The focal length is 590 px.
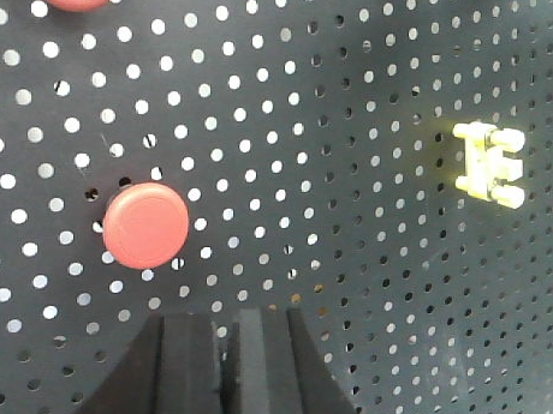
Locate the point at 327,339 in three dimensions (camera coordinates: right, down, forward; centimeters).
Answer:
(3.0, 7.7, 35.2)

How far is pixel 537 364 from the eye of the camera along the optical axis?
477 millimetres

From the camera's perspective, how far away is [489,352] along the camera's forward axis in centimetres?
44.1

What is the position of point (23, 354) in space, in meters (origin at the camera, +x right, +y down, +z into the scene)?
(-0.112, 0.066, 0.256)

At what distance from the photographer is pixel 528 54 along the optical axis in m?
0.379

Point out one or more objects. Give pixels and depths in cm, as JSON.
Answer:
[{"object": "red button", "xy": [147, 226], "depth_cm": 25.2}]

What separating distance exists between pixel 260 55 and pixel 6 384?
0.620 feet

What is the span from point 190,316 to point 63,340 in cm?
18.4

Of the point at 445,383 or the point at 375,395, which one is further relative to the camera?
the point at 445,383

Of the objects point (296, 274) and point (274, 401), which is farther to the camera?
point (296, 274)

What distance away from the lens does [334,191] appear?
32.5 cm

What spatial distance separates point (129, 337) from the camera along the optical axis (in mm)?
282

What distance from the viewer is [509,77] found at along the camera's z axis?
375mm

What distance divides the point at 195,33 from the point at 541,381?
1.289 feet

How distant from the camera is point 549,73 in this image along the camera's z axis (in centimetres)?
39.7

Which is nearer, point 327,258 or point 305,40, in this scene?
point 305,40

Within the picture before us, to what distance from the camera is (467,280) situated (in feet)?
1.327

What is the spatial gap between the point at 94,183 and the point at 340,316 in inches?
6.73
